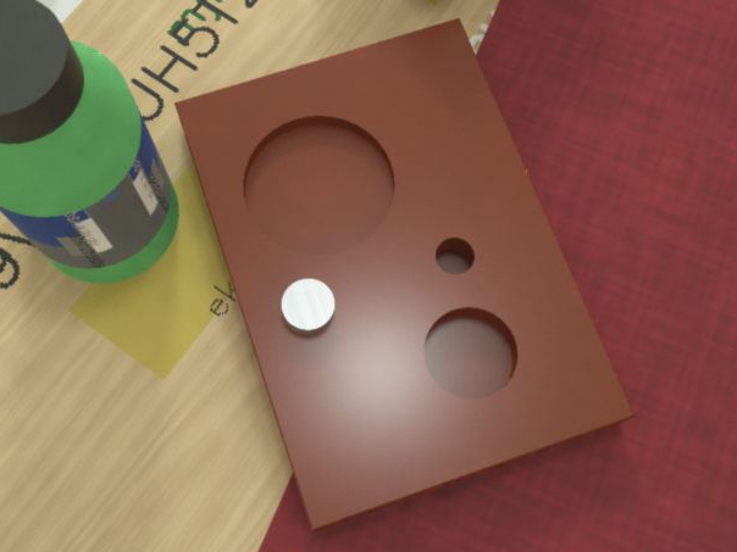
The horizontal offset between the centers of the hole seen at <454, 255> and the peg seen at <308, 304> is 46 millimetres.
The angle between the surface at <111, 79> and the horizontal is 62°.
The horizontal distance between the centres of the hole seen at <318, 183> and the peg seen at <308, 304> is 40 millimetres.
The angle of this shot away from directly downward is 18°.
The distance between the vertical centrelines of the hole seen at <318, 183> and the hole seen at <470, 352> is 68 millimetres.
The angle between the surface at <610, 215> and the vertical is 90°.
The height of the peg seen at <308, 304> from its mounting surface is 6 millimetres.
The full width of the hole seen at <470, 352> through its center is 27 millimetres.
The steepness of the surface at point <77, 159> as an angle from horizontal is 63°.
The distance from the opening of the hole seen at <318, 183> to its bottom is 6 millimetres.
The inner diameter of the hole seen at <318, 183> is 45 millimetres.
